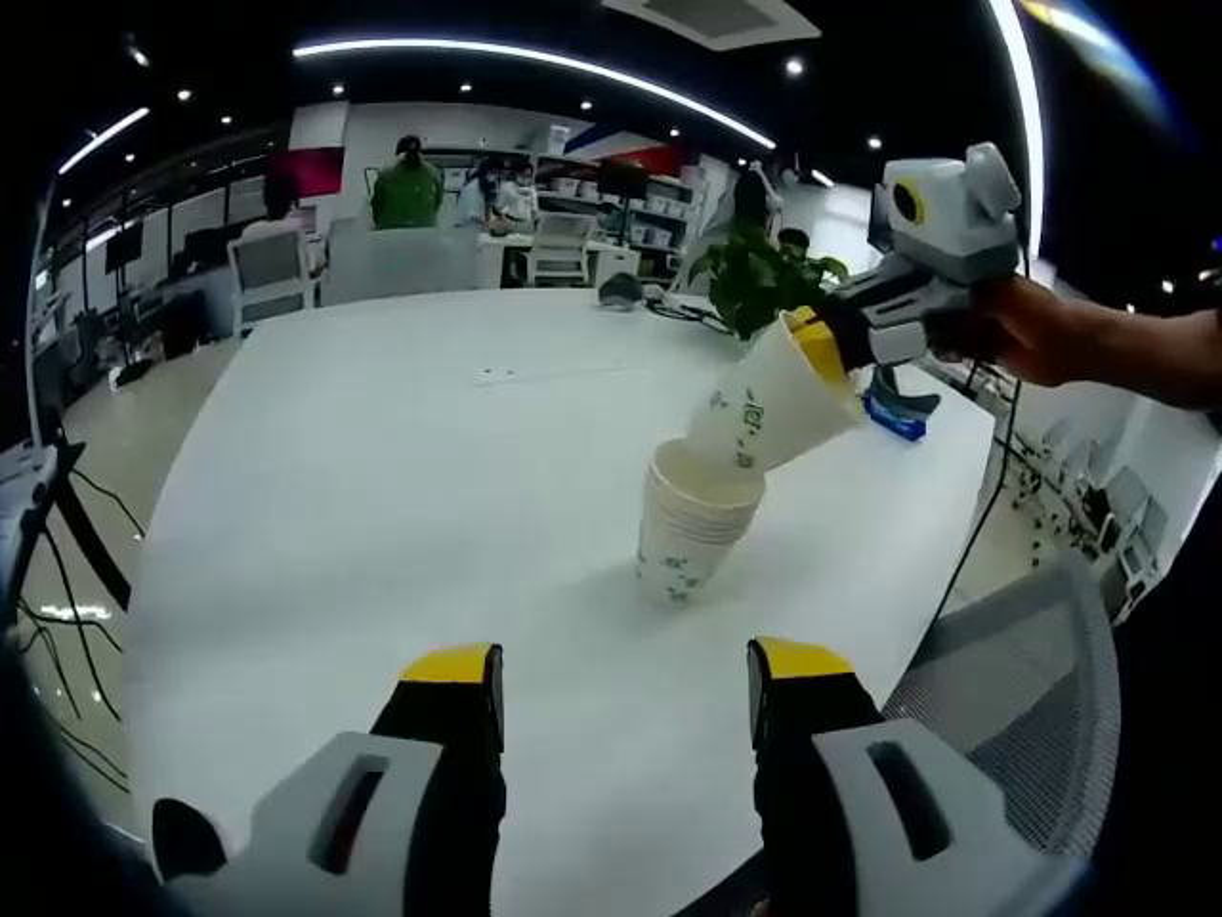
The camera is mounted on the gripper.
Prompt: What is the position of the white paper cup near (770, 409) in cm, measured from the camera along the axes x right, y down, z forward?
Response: (7.7, -2.5, 19.6)

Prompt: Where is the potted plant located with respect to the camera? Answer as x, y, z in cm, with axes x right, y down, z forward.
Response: (27.1, -35.8, 71.2)

